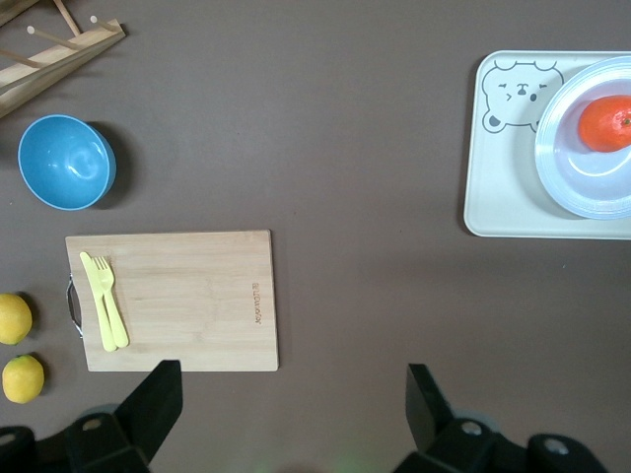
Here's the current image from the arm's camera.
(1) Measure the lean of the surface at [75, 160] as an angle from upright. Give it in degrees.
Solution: 81°
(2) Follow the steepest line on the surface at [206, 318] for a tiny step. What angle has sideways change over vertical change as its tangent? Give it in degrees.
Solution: 90°
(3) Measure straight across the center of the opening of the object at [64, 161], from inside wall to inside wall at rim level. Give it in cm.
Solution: 12.5 cm
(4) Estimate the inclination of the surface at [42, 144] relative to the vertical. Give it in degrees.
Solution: 38°
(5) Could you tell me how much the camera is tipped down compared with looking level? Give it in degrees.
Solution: 79°
